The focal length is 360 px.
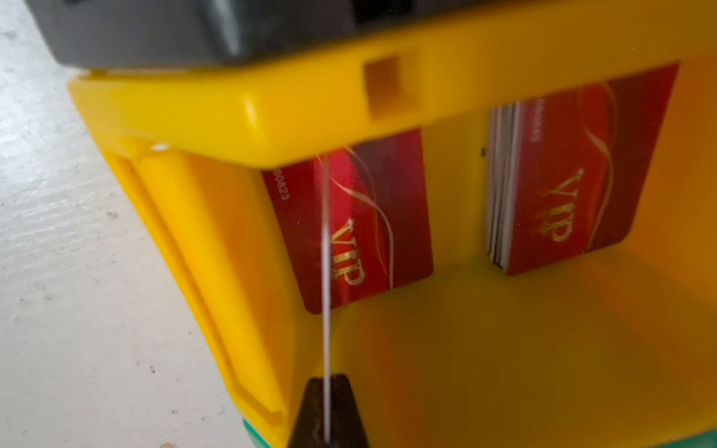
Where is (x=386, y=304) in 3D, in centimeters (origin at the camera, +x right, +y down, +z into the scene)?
(1.0, 3.0, 15.3)

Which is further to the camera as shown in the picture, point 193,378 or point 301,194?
point 193,378

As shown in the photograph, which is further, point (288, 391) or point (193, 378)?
point (193, 378)

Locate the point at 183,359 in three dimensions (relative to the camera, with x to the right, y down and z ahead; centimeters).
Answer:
(-8.0, 5.7, 16.4)

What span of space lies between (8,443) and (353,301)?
17.6 cm

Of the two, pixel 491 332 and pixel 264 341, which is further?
pixel 491 332

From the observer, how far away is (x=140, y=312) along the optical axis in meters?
0.15

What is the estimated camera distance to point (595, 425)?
4.48 inches

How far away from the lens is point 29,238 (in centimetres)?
11.8

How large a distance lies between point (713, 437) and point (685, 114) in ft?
0.30

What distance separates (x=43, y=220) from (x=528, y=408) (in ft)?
0.55

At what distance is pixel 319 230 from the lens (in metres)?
0.13

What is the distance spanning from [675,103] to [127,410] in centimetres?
25.1

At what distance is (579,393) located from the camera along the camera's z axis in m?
0.12

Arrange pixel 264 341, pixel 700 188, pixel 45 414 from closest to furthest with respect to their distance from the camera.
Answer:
pixel 264 341 < pixel 700 188 < pixel 45 414

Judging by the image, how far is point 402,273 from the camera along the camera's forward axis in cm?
15.1

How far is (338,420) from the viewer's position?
7.9 cm

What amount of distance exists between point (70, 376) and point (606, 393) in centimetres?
20.3

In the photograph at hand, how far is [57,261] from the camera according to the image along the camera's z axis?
12.5 centimetres

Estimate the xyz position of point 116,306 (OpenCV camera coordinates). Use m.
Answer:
(-0.098, 0.031, 0.141)

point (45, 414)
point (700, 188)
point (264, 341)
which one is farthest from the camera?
point (45, 414)

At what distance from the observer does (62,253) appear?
12.4cm
